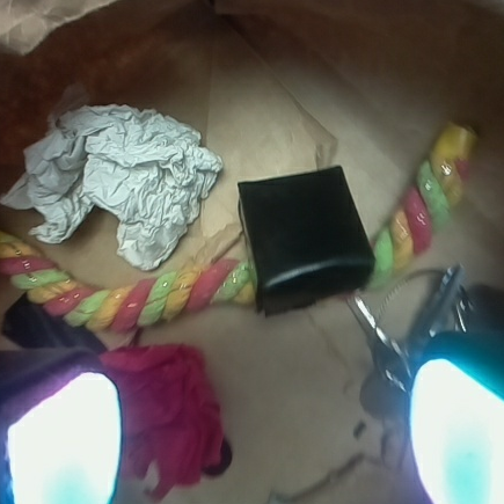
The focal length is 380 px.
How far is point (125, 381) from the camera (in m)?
0.136
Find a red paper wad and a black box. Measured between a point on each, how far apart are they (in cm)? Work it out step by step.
Red paper wad: pixel (166, 411), depth ≈ 13.4 cm
Black box: pixel (302, 238), depth ≈ 13.1 cm
Gap in the image plane ≈ 7.8 cm
Depth gap = 13.4 - 13.1 = 0.3 cm
Distance = √(gap in the image plane² + depth gap²) = √(7.8² + 0.3²) = 7.8 cm
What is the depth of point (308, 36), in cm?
15.6
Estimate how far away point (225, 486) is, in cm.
16.0
